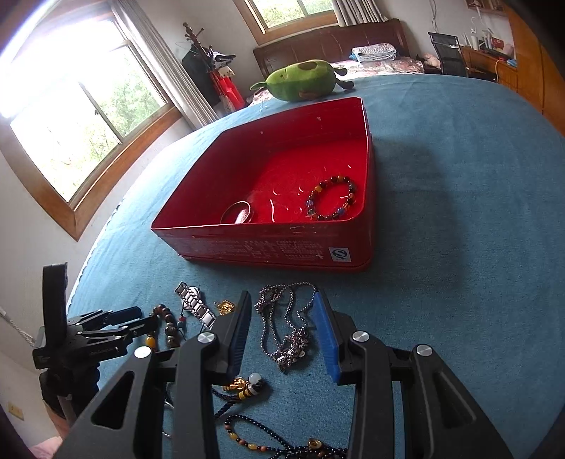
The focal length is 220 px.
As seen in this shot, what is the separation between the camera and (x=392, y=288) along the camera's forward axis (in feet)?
0.513

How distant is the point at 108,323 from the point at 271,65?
2.906 m

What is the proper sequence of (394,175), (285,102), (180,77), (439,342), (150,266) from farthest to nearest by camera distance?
(180,77), (285,102), (150,266), (394,175), (439,342)

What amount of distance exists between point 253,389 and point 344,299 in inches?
4.17

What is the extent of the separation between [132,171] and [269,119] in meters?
1.514

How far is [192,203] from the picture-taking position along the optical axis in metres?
0.297

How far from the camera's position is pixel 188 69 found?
1514mm

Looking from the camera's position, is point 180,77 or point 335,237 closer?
point 335,237

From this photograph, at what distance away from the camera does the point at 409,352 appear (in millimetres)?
68

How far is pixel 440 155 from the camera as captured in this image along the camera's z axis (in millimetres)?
209

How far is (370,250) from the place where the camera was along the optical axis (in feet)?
0.539

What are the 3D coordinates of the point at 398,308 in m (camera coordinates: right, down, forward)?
(0.091, 0.053, 0.146)

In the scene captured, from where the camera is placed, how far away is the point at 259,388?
14.7 cm

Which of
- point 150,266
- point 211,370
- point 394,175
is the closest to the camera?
point 211,370

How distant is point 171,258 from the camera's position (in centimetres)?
29.6

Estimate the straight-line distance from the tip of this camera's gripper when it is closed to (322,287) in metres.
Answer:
0.064

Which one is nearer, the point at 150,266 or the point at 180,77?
the point at 150,266

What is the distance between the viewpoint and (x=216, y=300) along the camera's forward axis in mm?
220

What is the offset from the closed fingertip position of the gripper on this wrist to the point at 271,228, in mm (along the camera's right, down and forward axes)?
(-9, -45, 28)

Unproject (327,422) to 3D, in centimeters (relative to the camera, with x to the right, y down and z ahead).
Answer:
(3.4, 13.4, 11.5)

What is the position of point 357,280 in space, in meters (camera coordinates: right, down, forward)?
(0.064, 0.034, 0.174)

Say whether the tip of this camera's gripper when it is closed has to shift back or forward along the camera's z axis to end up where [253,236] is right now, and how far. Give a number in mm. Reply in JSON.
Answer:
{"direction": "forward", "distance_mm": 44}

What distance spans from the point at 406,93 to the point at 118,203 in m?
1.663

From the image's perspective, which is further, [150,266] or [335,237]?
[150,266]

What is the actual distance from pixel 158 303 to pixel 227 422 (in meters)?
0.185

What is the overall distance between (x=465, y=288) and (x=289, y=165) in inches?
10.94

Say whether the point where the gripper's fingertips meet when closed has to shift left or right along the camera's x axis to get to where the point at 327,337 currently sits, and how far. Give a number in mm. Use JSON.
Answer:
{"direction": "right", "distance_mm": 18}
